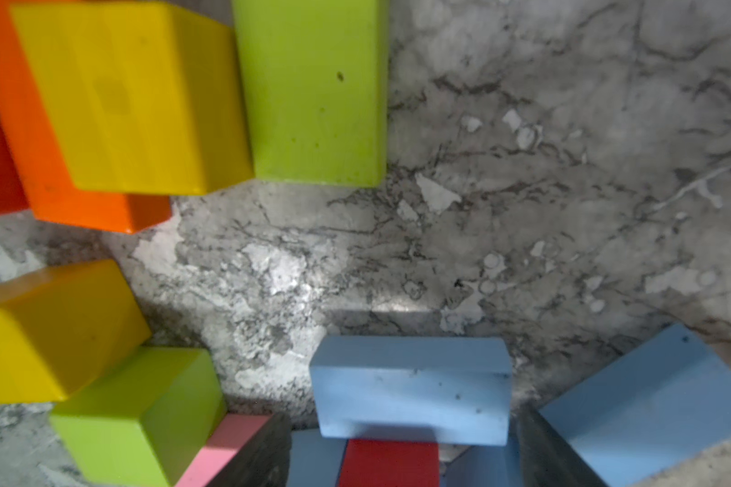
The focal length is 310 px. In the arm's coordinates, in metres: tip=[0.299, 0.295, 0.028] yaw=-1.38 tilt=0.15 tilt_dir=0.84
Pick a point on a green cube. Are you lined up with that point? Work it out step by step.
Green cube: pixel (133, 427)
Going straight down, the gripper lands at: (409, 424)
Gap right in the image ≈ -0.078 m
Gap up in the image ≈ 0.008 m
Image right, in the arm's axes = (cos(yaw), sin(yaw)) = (cos(-1.38), sin(-1.38)) = (0.190, -0.982)
Image up, in the arm's axes = (-sin(yaw), cos(yaw)) = (0.982, 0.190)
Move = gap right * image right + gap up * image up = -0.078 * (0.190, -0.982) + 0.008 * (0.982, 0.190) = (-0.007, 0.078) m
Goal = tip + move = (0.299, 0.295) + (-0.007, 0.078) = (0.292, 0.373) m
Length of the move = sqrt((-0.007)^2 + 0.078^2) = 0.078 m
Lined up (within 0.02 m)? 0.078 >= 0.02, so no
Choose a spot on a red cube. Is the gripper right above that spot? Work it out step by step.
Red cube: pixel (388, 480)
Going straight down, the gripper lands at: (409, 424)
Gap right in the image ≈ -0.005 m
Gap up in the image ≈ -0.009 m
Image right, in the arm's axes = (cos(yaw), sin(yaw)) = (cos(-1.38), sin(-1.38)) = (0.190, -0.982)
Image up, in the arm's axes = (-sin(yaw), cos(yaw)) = (0.982, 0.190)
Move = gap right * image right + gap up * image up = -0.005 * (0.190, -0.982) + (-0.009) * (0.982, 0.190) = (-0.010, 0.003) m
Goal = tip + move = (0.299, 0.295) + (-0.010, 0.003) = (0.289, 0.298) m
Length of the move = sqrt((-0.010)^2 + 0.003^2) = 0.010 m
Lined up (within 0.02 m)? 0.010 < 0.02, so yes
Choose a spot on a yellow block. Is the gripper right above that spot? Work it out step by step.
Yellow block: pixel (133, 65)
Going straight down, the gripper lands at: (409, 424)
Gap right in the image ≈ -0.046 m
Gap up in the image ≈ 0.091 m
Image right, in the arm's axes = (cos(yaw), sin(yaw)) = (cos(-1.38), sin(-1.38)) = (0.190, -0.982)
Image up, in the arm's axes = (-sin(yaw), cos(yaw)) = (0.982, 0.190)
Move = gap right * image right + gap up * image up = -0.046 * (0.190, -0.982) + 0.091 * (0.982, 0.190) = (0.081, 0.062) m
Goal = tip + move = (0.299, 0.295) + (0.081, 0.062) = (0.380, 0.357) m
Length of the move = sqrt(0.081^2 + 0.062^2) = 0.102 m
Lined up (within 0.02 m)? 0.102 >= 0.02, so no
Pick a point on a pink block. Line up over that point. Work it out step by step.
Pink block: pixel (236, 429)
Going straight down, the gripper lands at: (409, 424)
Gap right in the image ≈ -0.066 m
Gap up in the image ≈ -0.017 m
Image right, in the arm's axes = (cos(yaw), sin(yaw)) = (cos(-1.38), sin(-1.38)) = (0.190, -0.982)
Image up, in the arm's axes = (-sin(yaw), cos(yaw)) = (0.982, 0.190)
Move = gap right * image right + gap up * image up = -0.066 * (0.190, -0.982) + (-0.017) * (0.982, 0.190) = (-0.029, 0.062) m
Goal = tip + move = (0.299, 0.295) + (-0.029, 0.062) = (0.270, 0.357) m
Length of the move = sqrt((-0.029)^2 + 0.062^2) = 0.068 m
Lined up before the move (within 0.02 m)? 0.068 >= 0.02, so no
